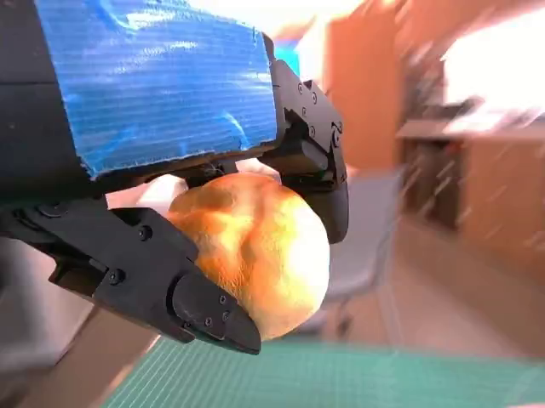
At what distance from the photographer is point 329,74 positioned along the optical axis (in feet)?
10.773

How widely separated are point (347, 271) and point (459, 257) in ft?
5.405

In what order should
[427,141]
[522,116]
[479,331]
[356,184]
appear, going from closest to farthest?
1. [356,184]
2. [479,331]
3. [522,116]
4. [427,141]

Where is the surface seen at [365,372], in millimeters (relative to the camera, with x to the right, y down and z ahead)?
(97, 172, 341)

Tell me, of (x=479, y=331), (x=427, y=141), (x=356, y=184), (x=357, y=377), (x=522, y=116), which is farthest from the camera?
(x=427, y=141)

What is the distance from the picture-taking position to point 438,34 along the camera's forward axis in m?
2.679

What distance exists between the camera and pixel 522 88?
2.080 meters

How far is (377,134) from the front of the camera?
3.192m

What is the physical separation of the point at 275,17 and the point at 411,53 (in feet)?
4.212

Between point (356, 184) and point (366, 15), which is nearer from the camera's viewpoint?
point (356, 184)

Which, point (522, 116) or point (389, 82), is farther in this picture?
point (389, 82)

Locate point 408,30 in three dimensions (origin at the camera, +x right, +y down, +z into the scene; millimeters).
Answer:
(1244, -1601, 3007)

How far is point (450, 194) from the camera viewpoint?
2.437 meters

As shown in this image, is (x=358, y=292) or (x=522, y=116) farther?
(x=522, y=116)

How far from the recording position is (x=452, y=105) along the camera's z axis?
2.660 metres

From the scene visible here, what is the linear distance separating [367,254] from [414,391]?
2.309 ft

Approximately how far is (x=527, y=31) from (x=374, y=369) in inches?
100.48

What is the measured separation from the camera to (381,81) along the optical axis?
10.268 ft

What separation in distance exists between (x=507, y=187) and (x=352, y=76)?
181.5 cm

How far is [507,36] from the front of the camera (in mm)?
2148

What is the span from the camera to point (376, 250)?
1007 millimetres

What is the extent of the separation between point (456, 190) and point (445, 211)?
0.192 meters

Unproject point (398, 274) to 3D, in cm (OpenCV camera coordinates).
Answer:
(78.6, 42.6, 205.3)
